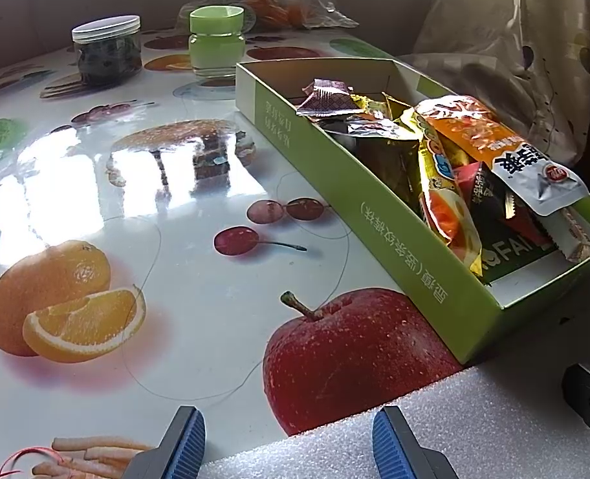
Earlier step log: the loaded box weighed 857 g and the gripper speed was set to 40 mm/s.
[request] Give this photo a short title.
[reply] Snack box on a fruit-print table
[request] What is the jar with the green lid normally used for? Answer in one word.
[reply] Storage
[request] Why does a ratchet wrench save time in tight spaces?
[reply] It turns the fastener one way and swings back freely, so you don't have to lift it off and reposition it after each stroke.
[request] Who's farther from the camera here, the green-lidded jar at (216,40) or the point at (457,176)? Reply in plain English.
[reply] Checking the green-lidded jar at (216,40) against the point at (457,176), the farther from the camera turns out to be the green-lidded jar at (216,40).
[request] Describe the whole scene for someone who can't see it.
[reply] A shiny tabletop printed with fruit pictures holds a green open box full of wrapped packets on the right. Two lidded jars stand toward the back, and light reflects brightly off the left side of the table. The tips of a gripper show at the bottom edge, next to a white foam-like surface.
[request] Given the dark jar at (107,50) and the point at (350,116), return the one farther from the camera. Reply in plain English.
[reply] Of the dark jar at (107,50) and the point at (350,116), the one farther from the camera is the dark jar at (107,50).
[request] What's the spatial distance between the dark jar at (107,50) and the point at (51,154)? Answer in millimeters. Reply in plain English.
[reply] The distance separating the dark jar at (107,50) and the point at (51,154) is roughly 158 millimetres.
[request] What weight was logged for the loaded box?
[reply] 857 g
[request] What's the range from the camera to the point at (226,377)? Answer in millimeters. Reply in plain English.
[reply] As far as I can tell, the point at (226,377) is 134 millimetres from the camera.
